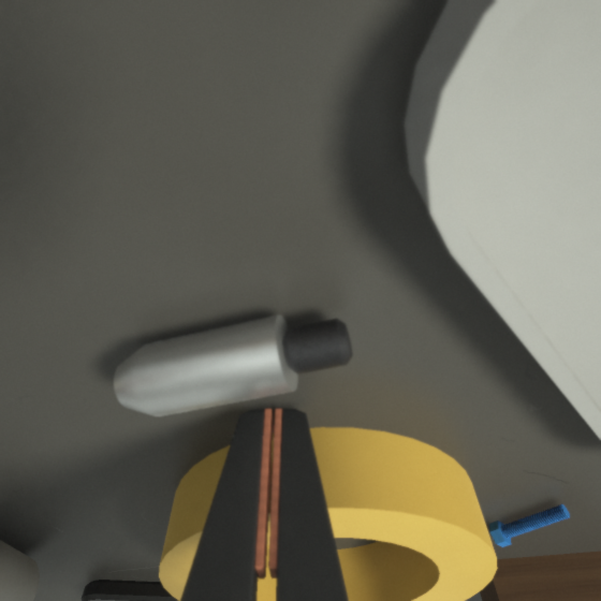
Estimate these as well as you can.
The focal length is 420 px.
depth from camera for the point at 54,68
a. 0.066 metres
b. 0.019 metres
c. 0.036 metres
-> a. 0.066 metres
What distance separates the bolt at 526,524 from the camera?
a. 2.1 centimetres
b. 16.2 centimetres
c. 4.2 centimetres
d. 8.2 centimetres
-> b. 16.2 centimetres
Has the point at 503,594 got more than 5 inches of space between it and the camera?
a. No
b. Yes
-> b. Yes
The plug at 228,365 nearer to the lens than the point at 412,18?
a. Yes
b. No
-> b. No
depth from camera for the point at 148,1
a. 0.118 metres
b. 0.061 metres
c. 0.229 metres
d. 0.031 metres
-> b. 0.061 metres
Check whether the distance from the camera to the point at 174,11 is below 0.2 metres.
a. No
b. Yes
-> b. Yes
